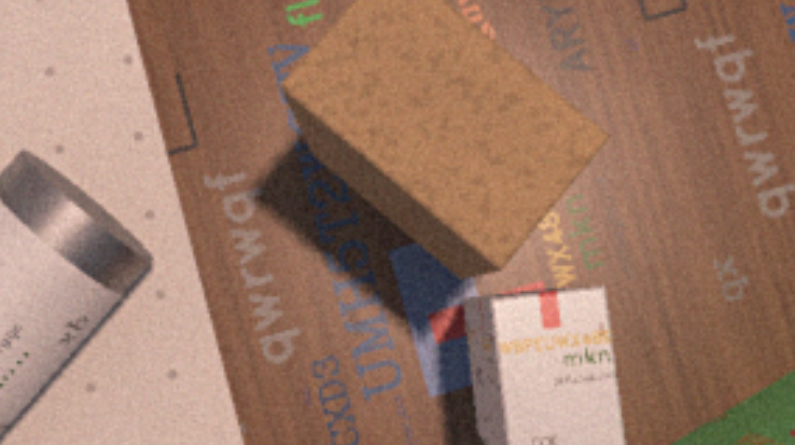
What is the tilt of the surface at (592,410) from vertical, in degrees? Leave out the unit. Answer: 90
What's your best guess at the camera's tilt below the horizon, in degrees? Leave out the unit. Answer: 87
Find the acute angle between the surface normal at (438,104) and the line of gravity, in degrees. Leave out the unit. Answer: 0
